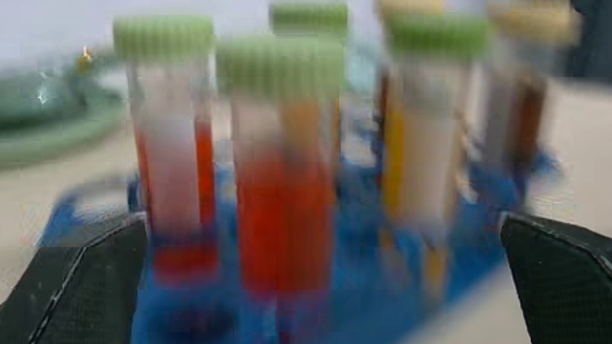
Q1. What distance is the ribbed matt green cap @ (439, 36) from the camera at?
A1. 178 mm

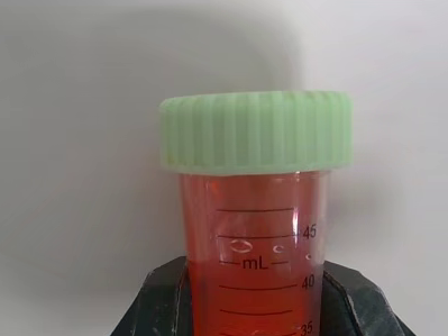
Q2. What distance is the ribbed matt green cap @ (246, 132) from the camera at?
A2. 70 mm

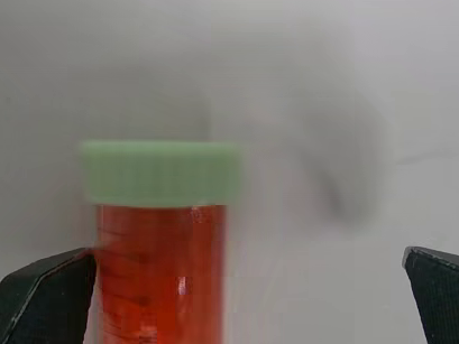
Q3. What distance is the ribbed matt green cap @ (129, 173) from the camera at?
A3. 89 mm

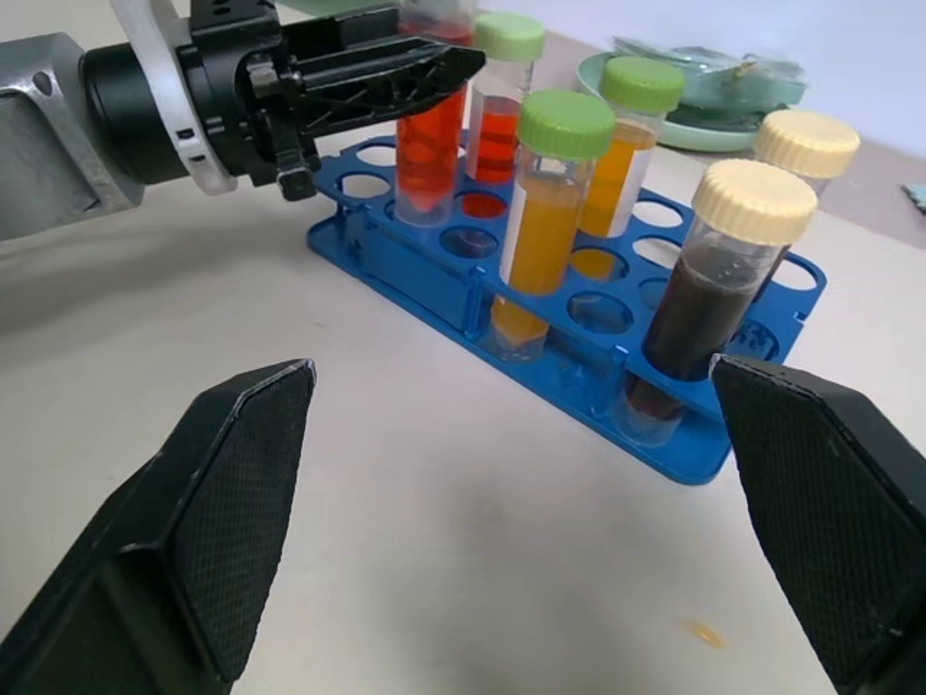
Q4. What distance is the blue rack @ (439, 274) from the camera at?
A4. 276 mm

